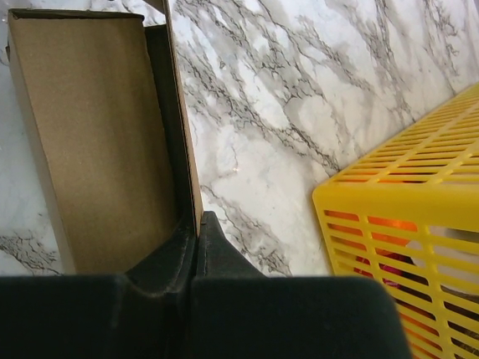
How far does the hand need to go straight ahead to be even with the plain brown cardboard paper box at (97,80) (centimeters)? Number only.
=> 3.0
How far should the hand move laterally to line up with the plain brown cardboard paper box (centimeters)?
=> left 3.9
Which way is the yellow basket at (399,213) from the gripper, left or right?
=> right
Work out how far the yellow basket is from the camera's viewpoint. Give it in centimeters. Number only.
=> 23.0
